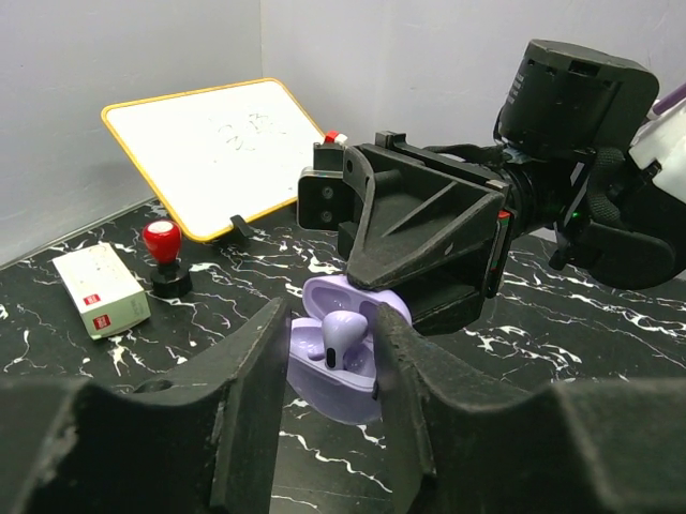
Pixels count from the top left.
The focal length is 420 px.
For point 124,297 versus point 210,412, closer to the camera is point 210,412.
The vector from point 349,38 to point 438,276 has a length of 22.1 inches.
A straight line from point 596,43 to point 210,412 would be 24.0 inches long.
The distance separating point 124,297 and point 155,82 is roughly 14.4 inches.
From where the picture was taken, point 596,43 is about 19.4 inches away.
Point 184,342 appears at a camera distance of 15.4 inches.
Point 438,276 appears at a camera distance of 8.2 inches.
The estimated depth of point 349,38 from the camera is 25.4 inches.
